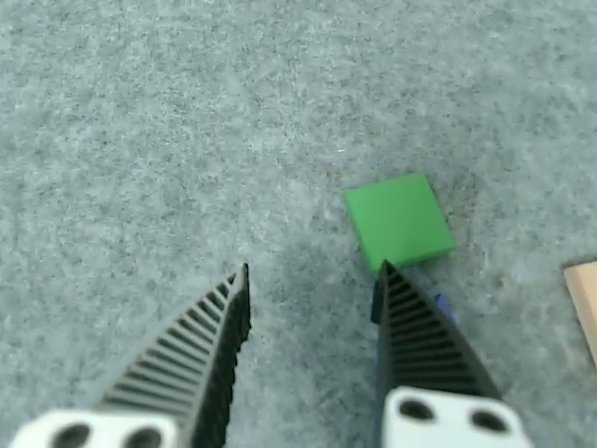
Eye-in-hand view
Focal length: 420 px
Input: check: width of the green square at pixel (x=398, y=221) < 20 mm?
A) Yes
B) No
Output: B
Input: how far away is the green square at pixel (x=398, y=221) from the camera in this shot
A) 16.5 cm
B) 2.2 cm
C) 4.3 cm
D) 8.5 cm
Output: A
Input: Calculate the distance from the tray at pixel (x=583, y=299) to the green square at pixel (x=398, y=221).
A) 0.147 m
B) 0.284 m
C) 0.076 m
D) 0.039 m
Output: C
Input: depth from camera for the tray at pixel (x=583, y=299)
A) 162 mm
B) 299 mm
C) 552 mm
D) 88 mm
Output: A
